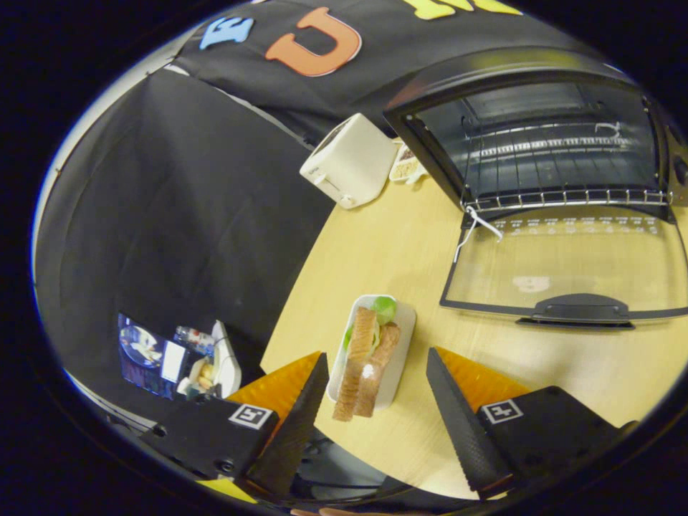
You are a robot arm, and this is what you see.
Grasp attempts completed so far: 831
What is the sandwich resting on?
A white dish.
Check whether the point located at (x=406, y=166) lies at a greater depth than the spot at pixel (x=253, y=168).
nope
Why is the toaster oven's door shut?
It isn't shut; the door is open.
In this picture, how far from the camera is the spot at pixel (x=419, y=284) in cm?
about 27.3 cm
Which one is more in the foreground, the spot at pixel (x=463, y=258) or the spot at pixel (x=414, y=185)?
the spot at pixel (x=463, y=258)
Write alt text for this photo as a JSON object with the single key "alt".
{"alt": "Wrist-camera view of a gripper reaching toward a sandwich on a light wooden table, with kitchen appliances behind it"}
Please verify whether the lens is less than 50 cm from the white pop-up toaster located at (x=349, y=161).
yep
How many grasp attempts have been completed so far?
So far, 831 grasp attempts have been completed.
